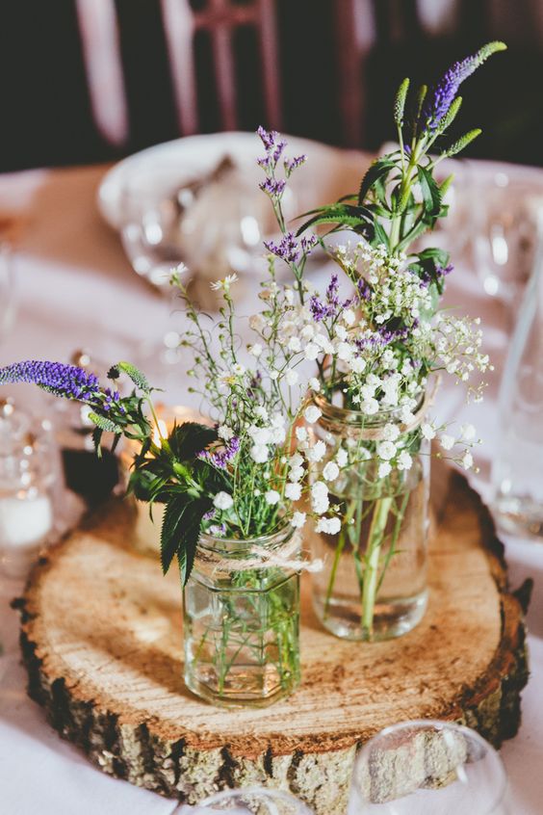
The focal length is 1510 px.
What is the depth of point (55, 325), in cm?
125.8
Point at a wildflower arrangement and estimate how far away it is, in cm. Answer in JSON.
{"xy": [379, 341], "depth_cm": 76.4}
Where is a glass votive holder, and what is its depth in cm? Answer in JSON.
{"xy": [142, 510], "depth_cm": 96.7}
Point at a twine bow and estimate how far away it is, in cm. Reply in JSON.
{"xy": [265, 559], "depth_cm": 79.6}
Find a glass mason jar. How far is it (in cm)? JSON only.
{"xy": [372, 529], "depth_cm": 87.1}
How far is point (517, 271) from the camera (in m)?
1.198
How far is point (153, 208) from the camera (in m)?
1.271
